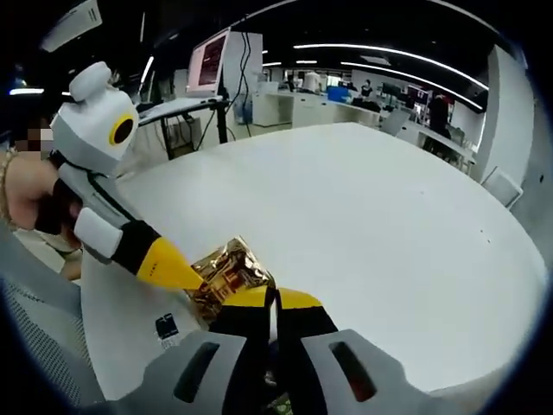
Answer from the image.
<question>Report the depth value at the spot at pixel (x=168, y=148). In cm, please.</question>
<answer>roughly 139.5 cm</answer>
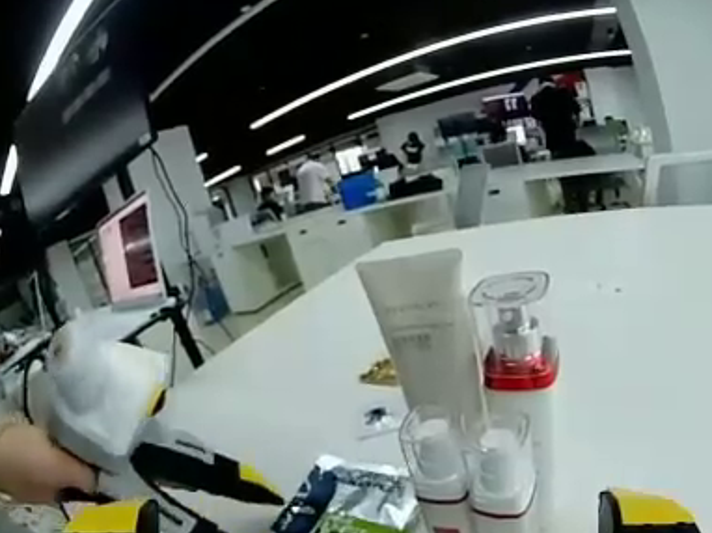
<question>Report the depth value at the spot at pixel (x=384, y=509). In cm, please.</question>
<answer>roughly 25.7 cm</answer>
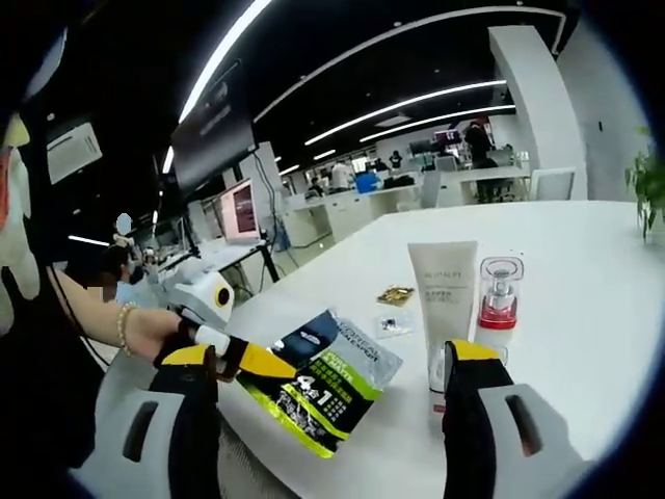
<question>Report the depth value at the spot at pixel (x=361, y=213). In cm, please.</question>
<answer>roughly 282.3 cm</answer>
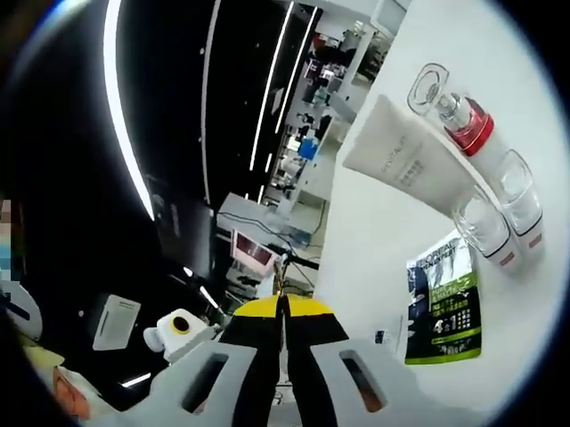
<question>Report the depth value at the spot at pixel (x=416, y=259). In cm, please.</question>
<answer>roughly 22.8 cm</answer>
